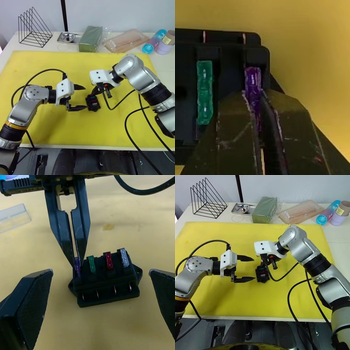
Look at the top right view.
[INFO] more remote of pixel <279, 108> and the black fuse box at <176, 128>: the black fuse box at <176, 128>
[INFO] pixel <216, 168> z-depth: 65 millimetres
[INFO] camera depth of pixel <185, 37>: 126 millimetres
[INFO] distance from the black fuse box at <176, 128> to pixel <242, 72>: 30 millimetres
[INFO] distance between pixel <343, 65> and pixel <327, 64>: 7 millimetres
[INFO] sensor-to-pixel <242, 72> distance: 122 millimetres
